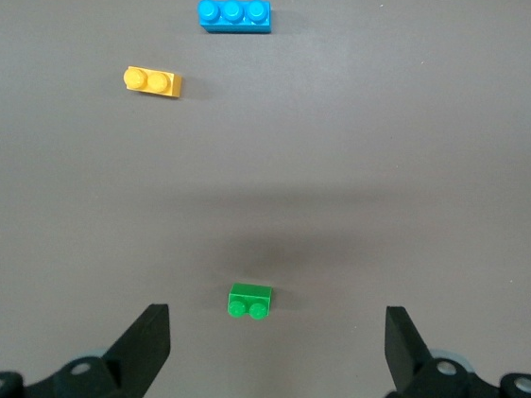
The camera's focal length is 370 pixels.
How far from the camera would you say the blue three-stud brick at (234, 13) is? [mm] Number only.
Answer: 469
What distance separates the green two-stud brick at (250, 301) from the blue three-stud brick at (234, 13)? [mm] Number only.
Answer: 411
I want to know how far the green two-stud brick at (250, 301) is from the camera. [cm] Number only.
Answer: 56.0
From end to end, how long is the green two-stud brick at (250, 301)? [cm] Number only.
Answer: 6.6
